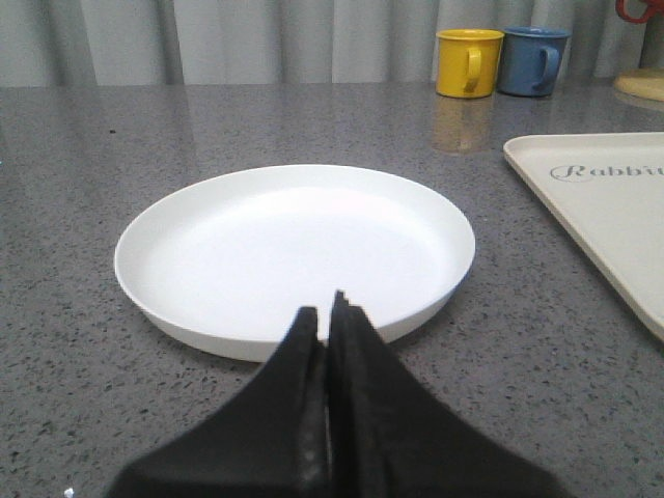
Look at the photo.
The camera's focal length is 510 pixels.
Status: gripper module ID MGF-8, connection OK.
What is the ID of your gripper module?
My gripper module's ID is MGF-8.
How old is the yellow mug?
I can't tell the yellow mug's age from this photo.
Would you say point 571,146 or point 332,406 is farther from the camera?
point 571,146
Does the camera see point 117,147 from a shorter distance than point 313,450?
no
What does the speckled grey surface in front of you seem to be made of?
It seems to be made of stone, such as granite.
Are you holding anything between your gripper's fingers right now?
No, nothing is held between my gripper's fingers.
For this image, determine the depth of the round white plate near 296,254. [cm]
28.6
Camera-to-point 186,312 range? [cm]
23.8
